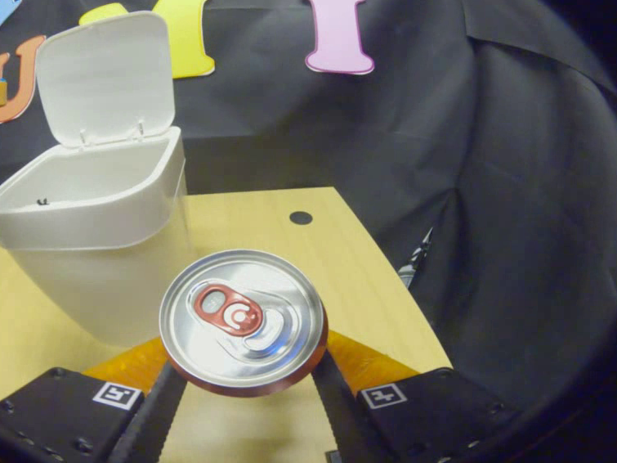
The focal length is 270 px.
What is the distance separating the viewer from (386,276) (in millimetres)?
486

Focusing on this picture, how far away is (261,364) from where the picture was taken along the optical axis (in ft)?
0.28

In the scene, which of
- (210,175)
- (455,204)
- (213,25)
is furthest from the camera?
(455,204)

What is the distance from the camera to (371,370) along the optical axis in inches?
3.65

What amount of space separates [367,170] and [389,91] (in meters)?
0.26

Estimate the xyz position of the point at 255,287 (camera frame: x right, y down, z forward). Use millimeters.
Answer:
(-20, 26, 101)

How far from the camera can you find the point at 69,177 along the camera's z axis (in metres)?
0.23

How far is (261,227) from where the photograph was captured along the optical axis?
1.858ft

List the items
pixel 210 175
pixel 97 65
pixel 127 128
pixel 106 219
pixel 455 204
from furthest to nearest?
pixel 455 204 > pixel 210 175 > pixel 127 128 > pixel 97 65 > pixel 106 219

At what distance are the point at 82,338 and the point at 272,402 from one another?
0.31 metres

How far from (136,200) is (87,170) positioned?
21.4cm

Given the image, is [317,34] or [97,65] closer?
[97,65]

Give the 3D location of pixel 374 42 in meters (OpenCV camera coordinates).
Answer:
(0.192, -0.489, 0.443)

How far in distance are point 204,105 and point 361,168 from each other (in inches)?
17.66

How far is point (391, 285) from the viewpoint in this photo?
466mm

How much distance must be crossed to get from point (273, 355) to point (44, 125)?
2.662 feet

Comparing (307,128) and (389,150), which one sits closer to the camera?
(307,128)

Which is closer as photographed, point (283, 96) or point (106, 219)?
point (106, 219)

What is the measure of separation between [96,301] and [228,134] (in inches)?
19.60

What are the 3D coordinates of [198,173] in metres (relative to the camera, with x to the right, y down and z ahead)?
(-0.274, -0.167, 0.598)

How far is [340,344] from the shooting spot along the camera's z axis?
0.12 meters

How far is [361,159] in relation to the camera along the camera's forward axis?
2.220 feet

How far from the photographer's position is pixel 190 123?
507 mm
